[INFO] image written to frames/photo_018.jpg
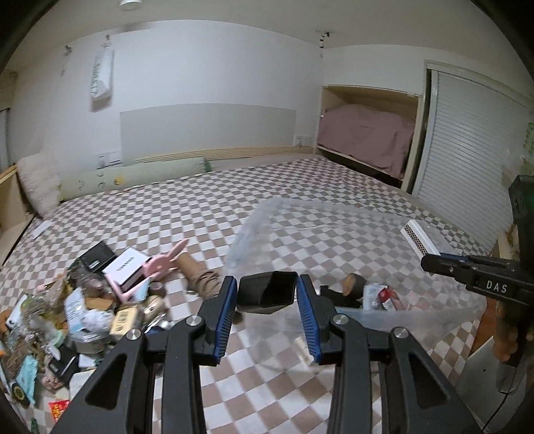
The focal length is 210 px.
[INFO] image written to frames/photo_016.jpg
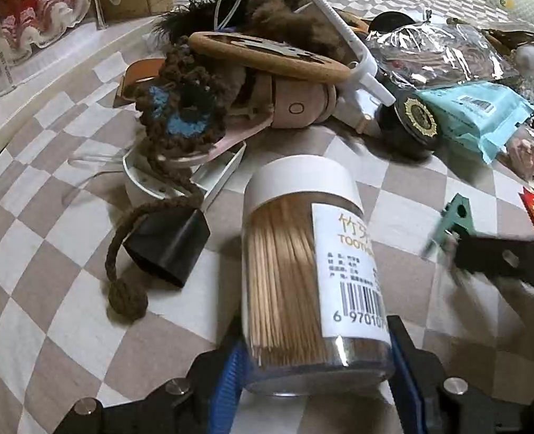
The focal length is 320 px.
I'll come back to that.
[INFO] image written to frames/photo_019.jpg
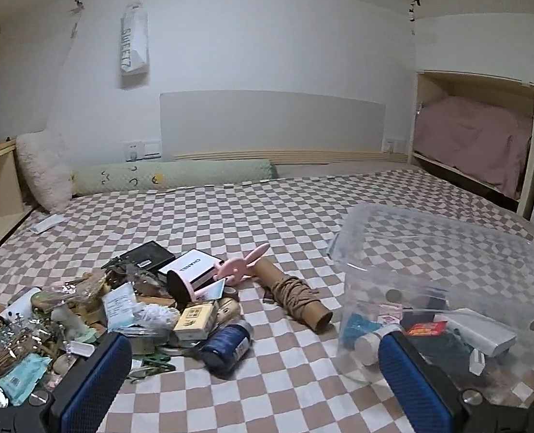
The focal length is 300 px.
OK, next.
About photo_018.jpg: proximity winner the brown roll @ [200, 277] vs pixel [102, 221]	The brown roll @ [200, 277]
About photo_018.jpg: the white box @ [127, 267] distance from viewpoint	40.3 cm
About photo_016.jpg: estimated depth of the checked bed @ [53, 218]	16.2 cm
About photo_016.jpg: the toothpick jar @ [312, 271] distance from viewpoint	8.9 cm
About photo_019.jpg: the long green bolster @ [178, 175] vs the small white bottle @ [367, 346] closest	The small white bottle
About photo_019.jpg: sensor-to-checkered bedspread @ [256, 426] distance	31.3 cm
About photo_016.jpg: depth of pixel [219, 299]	13.2 cm
